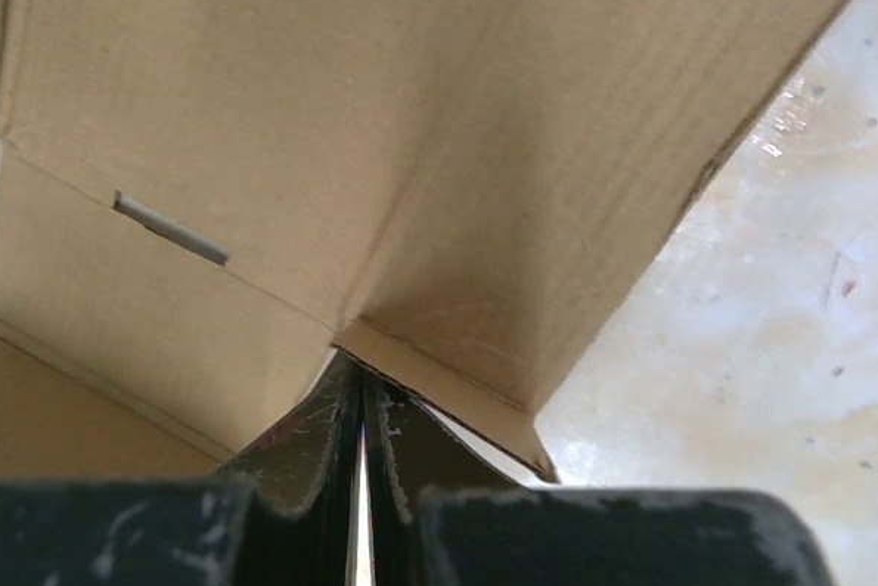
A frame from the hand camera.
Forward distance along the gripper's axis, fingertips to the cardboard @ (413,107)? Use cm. 2.2
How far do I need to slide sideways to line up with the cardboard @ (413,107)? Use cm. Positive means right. 1.0
